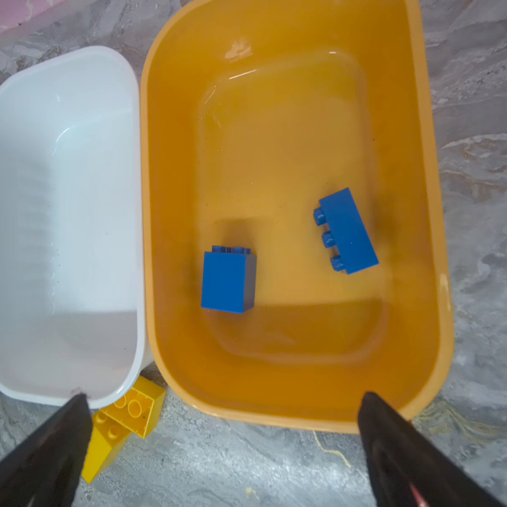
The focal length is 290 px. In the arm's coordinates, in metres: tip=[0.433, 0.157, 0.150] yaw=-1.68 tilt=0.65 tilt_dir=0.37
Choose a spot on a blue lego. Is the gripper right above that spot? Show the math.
Blue lego: pixel (336, 213)
Where the gripper would land: (276, 335)
Offset right in the image ≈ 0.044 m
Offset up in the image ≈ 0.077 m
Image right, in the arm's axes = (cos(yaw), sin(yaw)) = (cos(-1.68), sin(-1.68)) = (-0.109, -0.994)
Image up, in the arm's axes = (-sin(yaw), cos(yaw)) = (0.994, -0.109)
Move = offset right · image right + offset up · image up = 0.044 · (-0.109, -0.994) + 0.077 · (0.994, -0.109) = (0.072, -0.052) m
Goal = tip + move = (0.433, 0.157) + (0.072, -0.052) = (0.505, 0.105) m
Distance to move = √(0.072² + (-0.052)²) = 0.089 m
Lined up (within 0.02 m)? 0.089 ≥ 0.02, so no
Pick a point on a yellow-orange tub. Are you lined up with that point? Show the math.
Yellow-orange tub: pixel (285, 101)
Where the gripper would land: (276, 335)
Offset right in the image ≈ 0.013 m
Offset up in the image ≈ 0.169 m
Image right, in the arm's axes = (cos(yaw), sin(yaw)) = (cos(-1.68), sin(-1.68)) = (-0.109, -0.994)
Image up, in the arm's axes = (-sin(yaw), cos(yaw)) = (0.994, -0.109)
Move = offset right · image right + offset up · image up = 0.013 · (-0.109, -0.994) + 0.169 · (0.994, -0.109) = (0.167, -0.031) m
Goal = tip + move = (0.433, 0.157) + (0.167, -0.031) = (0.600, 0.126) m
Distance to move = √(0.167² + (-0.031)²) = 0.170 m
Lined up (within 0.02 m)? 0.170 ≥ 0.02, so no
